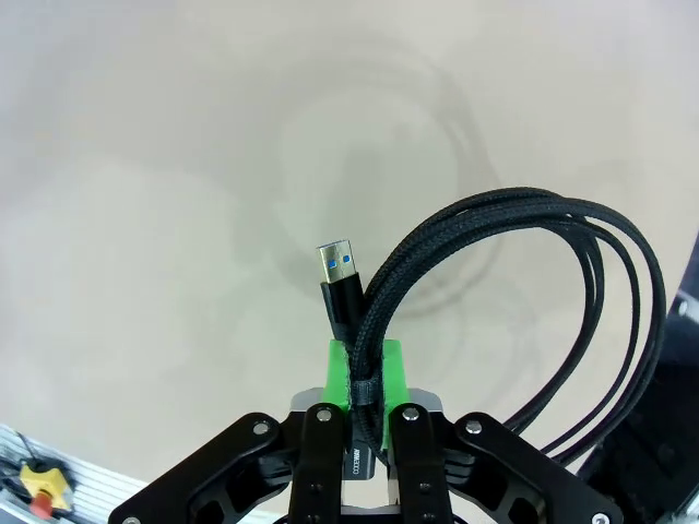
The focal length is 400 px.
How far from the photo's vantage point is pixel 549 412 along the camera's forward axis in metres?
0.30

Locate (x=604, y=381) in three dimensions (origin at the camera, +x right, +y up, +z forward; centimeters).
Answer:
(23.2, -10.1, 30.0)

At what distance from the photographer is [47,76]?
18.8 cm

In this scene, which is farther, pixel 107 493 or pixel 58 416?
pixel 107 493

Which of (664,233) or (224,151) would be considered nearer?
(224,151)

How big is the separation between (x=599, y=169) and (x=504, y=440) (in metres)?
0.23

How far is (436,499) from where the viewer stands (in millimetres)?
74

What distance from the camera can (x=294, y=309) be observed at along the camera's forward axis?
255 mm

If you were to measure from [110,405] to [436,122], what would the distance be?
328 millimetres

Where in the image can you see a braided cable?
(523, 284)

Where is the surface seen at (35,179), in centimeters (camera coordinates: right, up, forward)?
(-22.6, 6.5, 21.1)

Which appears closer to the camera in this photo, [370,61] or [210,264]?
[370,61]

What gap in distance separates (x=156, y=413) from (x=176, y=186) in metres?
0.18

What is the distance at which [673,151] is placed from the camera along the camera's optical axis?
0.23m

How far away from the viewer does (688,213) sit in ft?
0.82

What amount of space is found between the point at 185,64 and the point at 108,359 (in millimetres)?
220

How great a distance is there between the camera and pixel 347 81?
0.21 meters

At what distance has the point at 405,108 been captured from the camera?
0.713ft
